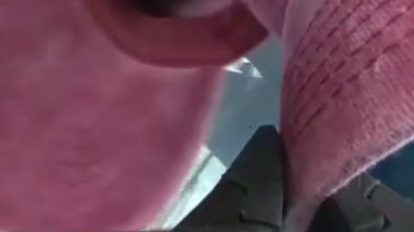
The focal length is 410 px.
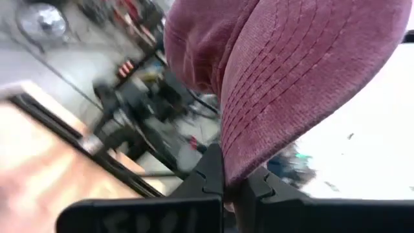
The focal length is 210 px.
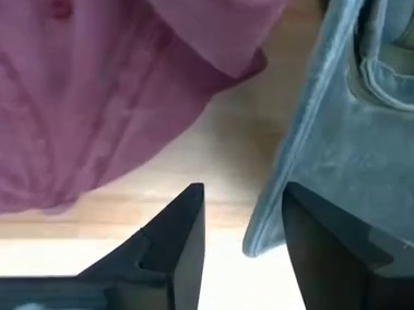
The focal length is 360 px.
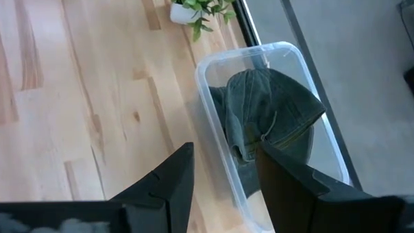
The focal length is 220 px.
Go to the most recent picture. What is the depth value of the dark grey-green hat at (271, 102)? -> It's about 372 millimetres away.
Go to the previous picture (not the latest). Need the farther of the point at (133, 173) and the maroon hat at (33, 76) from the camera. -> the point at (133, 173)
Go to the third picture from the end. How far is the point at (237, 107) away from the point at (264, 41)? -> It's about 30 millimetres.
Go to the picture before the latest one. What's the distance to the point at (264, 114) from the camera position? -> Estimated at 151 millimetres.
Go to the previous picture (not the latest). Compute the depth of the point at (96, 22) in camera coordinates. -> It's 126 millimetres away.
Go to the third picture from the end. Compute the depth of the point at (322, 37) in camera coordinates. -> Approximately 74 millimetres.
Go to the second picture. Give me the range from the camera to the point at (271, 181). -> Somewhere near 68 millimetres.
